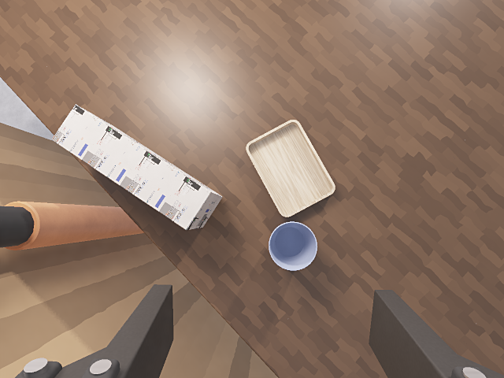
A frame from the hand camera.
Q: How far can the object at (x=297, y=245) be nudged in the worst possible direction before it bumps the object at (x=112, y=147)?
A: 0.109 meters
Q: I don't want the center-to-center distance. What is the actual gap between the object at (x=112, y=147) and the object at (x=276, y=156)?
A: 0.078 meters
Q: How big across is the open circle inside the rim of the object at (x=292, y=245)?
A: 0.071 meters
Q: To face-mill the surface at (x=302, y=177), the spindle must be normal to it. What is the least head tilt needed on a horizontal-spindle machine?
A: 90 degrees
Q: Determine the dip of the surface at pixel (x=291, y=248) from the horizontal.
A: 0 degrees
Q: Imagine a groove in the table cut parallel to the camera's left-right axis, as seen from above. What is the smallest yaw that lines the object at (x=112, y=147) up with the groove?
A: 33 degrees
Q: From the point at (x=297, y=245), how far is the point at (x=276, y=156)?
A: 0.165 meters
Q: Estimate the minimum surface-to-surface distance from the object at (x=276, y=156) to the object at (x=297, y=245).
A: 0.013 meters
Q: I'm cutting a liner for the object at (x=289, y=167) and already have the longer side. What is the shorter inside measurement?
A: 0.099 meters
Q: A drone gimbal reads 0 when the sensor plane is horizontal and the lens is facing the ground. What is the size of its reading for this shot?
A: 6 degrees
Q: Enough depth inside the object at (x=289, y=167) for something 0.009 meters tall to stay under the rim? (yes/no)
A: yes
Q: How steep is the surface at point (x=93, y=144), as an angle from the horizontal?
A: 0 degrees
